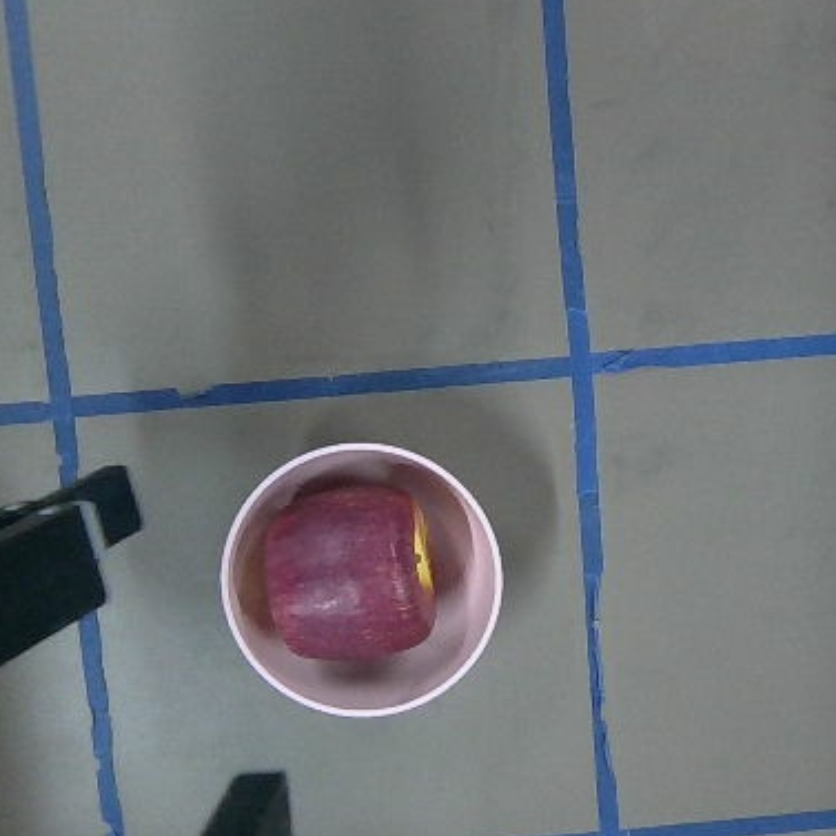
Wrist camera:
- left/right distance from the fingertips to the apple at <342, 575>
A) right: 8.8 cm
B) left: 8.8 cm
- B)
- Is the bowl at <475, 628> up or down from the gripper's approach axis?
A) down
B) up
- A)
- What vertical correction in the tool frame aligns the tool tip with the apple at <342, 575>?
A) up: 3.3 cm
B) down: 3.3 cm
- B)
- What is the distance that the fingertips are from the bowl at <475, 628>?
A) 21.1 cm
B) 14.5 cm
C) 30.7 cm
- C)
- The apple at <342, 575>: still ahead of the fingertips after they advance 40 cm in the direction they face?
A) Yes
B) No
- B)
